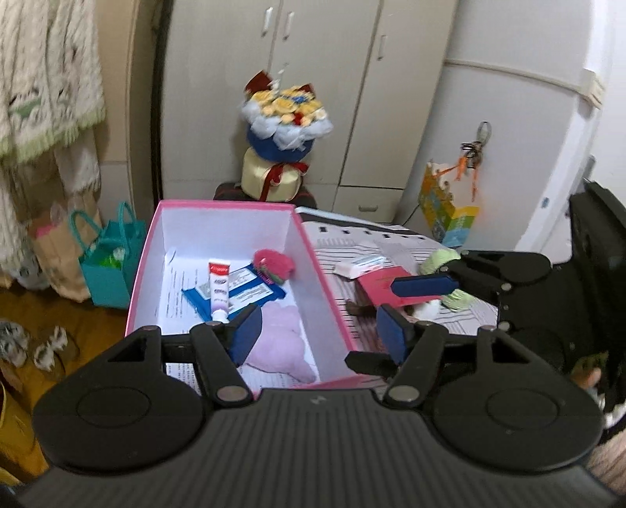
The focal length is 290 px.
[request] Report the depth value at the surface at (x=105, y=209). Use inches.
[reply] 40.7
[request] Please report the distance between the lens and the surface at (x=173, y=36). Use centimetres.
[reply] 67.4
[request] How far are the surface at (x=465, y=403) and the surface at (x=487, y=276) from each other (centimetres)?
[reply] 16.2
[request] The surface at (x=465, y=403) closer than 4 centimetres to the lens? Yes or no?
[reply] no
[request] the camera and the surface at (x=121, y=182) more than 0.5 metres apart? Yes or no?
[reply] yes
